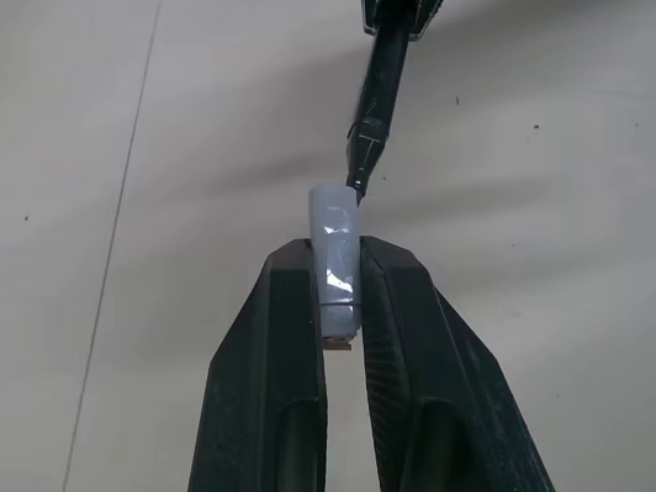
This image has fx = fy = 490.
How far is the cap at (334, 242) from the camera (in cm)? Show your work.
Physical size ~ 3.2 cm
Edge pixels: (332, 185), (339, 345)
Size in pixels = sqrt((339 - 332)**2 + (345 - 185)**2) = 160 px
Distance = focal length * physical size / size in pixels = 490 * 3.2 / 160 = 9.8 cm
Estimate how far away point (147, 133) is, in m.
0.327
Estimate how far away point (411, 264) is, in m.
0.081
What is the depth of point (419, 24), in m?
0.120
